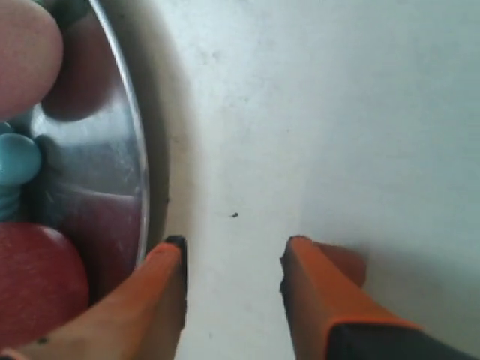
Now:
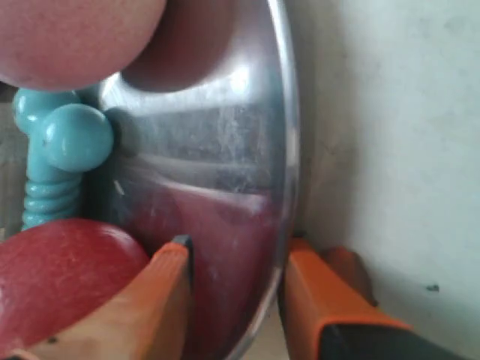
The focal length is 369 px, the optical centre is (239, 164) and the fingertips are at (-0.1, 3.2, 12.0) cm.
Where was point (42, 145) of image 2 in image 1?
out of view
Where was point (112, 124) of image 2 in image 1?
[40, 147]
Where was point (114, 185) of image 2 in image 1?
[46, 196]
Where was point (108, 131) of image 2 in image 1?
[36, 153]
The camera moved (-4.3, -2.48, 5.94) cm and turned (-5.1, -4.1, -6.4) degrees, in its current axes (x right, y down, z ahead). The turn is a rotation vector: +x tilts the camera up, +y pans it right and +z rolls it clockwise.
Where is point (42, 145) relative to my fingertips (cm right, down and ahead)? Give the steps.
In image 1: out of view, so can't triangulate
Depth ≈ 16.6 cm
Right of the camera = (x − centre x) × depth ÷ focal length = (42 − 239) × 16.6 ÷ 369 = -8.9 cm
Down from the camera = (y − centre y) × depth ÷ focal length = (145 − 164) × 16.6 ÷ 369 = -0.9 cm
From the fingertips = (right, down, depth) − fingertips = (-8.9, -0.9, 16.6) − (-0.1, 3.2, 12.0) = (-8.8, -4.1, 4.6) cm
Is that point where the fingertips would close? no
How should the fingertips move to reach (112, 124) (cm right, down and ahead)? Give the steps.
In image 1: (40, 147)
Lens distortion: small
Without the rotation = (40, 147) rotated by (5.1, 4.1, 6.4) degrees = (76, 95)
Parallax in x = 76 − 112 = -36 px
Pixels from centre = 76 − 239 = -163 px
Depth = (focal length × move right − pixels from centre × move ahead) ÷ parallax = (369 × (-4.3) − (-163) × 5.94) ÷ (-36) = (-1586.7 − (-968.22)) ÷ (-36) = -618.48 ÷ (-36) = 17.2 cm
Right of the camera = (x − centre x) × depth ÷ focal length = (112 − 239) × 17.2 ÷ 369 = -5.9 cm
Down from the camera = (y − centre y) × depth ÷ focal length = (124 − 164) × 17.2 ÷ 369 = -1.9 cm
From the fingertips = (right, down, depth) − fingertips = (-5.9, -1.9, 17.2) − (-0.1, 3.2, 12.0) = (-5.8, -5.1, 5.2) cm
Is that point where the fingertips would close? no
